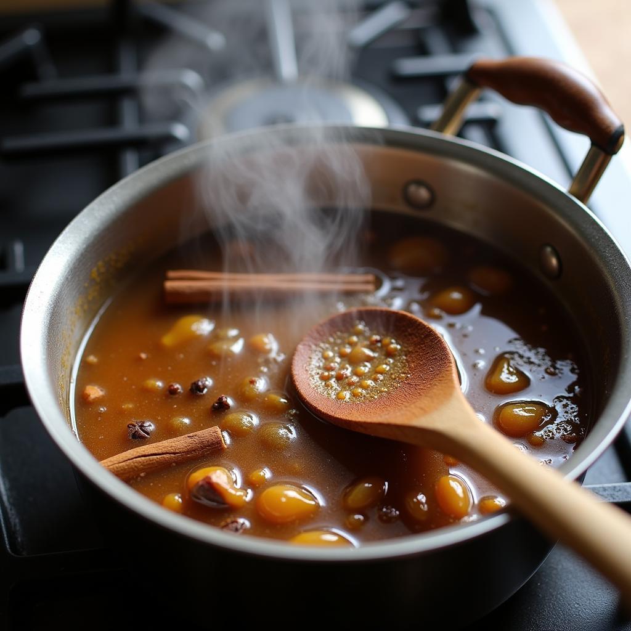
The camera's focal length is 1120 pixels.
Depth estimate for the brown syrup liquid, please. about 41.2 cm
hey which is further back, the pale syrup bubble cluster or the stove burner the stove burner
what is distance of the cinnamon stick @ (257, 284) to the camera about 47.4 cm
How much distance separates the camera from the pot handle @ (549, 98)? about 43.8 cm
